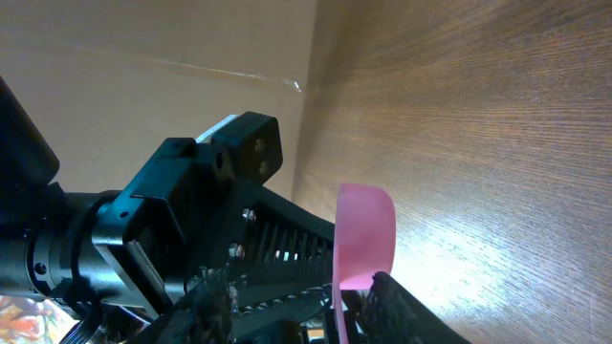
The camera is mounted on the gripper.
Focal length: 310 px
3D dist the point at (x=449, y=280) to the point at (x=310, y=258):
202 millimetres.
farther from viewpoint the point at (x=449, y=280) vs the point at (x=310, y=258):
The point at (x=449, y=280).
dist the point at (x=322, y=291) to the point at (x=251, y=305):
30 millimetres.
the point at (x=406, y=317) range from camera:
67 millimetres.
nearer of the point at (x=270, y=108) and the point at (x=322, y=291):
The point at (x=322, y=291).
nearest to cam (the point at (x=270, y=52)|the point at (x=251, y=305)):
The point at (x=251, y=305).
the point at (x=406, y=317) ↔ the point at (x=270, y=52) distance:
803 millimetres.
